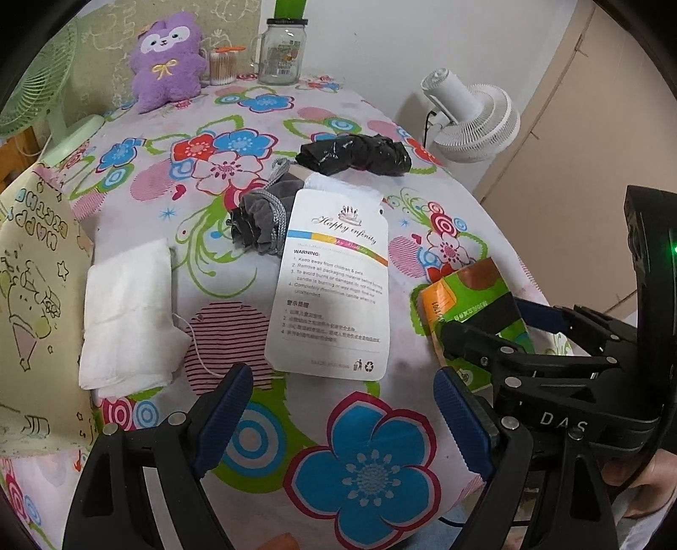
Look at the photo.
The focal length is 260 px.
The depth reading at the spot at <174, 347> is 11.2 cm.
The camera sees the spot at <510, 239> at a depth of 99.7 cm.
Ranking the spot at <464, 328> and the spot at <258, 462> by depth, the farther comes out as the spot at <464, 328>.
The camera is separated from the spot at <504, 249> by 22.6 cm.
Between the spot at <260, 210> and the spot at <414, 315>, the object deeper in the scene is the spot at <414, 315>.
